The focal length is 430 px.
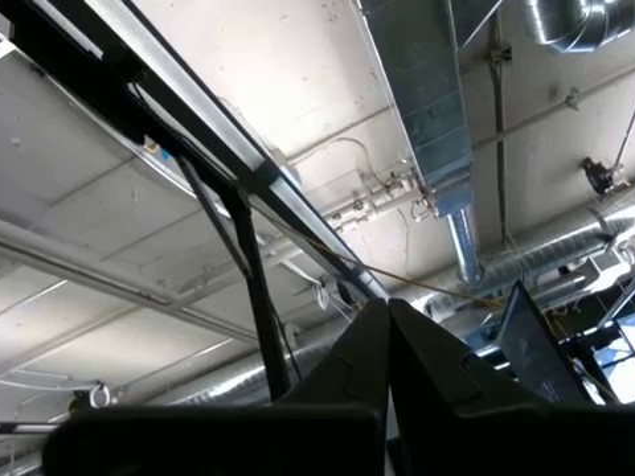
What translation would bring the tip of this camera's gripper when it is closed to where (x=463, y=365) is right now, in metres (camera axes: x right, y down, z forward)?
(0.005, 0.002, -0.039)

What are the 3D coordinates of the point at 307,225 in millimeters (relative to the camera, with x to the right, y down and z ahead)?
(-42, -61, 2092)

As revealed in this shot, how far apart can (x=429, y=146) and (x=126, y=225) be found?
2.092 meters

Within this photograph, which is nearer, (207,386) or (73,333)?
(73,333)

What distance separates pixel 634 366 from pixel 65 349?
6659mm

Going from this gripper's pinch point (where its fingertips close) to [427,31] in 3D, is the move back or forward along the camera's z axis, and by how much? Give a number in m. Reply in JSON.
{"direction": "forward", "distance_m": 1.796}

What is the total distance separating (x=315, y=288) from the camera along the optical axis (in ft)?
14.557

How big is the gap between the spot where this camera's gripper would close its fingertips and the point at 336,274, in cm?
255.9

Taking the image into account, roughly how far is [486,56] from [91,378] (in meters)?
4.855

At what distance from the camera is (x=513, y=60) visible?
2.751 metres

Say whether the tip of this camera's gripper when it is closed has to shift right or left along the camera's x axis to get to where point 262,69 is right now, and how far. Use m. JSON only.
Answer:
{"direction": "left", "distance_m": 0.305}

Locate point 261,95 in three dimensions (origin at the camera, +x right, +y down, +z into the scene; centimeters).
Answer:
(-30.9, -79.8, 243.8)

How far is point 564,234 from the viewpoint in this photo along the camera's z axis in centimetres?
440.6

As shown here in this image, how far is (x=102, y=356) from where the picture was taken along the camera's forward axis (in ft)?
14.464

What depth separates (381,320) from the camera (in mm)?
89

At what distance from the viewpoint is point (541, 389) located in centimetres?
118.7

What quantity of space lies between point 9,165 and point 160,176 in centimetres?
76.2

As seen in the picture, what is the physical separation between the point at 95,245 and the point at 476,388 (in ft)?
11.215

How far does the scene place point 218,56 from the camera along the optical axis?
2.195 metres

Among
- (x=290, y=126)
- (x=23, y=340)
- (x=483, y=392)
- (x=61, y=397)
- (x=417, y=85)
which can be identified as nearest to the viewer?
(x=483, y=392)

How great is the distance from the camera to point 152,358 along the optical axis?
15.529ft

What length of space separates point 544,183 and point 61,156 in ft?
12.747

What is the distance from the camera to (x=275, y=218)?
6.331ft

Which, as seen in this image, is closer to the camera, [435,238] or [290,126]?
[290,126]

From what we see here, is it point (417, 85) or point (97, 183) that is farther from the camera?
point (97, 183)

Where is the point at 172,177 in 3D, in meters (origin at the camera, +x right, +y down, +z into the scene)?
(-0.903, -0.379, 2.772)

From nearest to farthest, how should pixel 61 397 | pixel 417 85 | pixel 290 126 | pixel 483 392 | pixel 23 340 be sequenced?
pixel 483 392 < pixel 417 85 < pixel 290 126 < pixel 23 340 < pixel 61 397
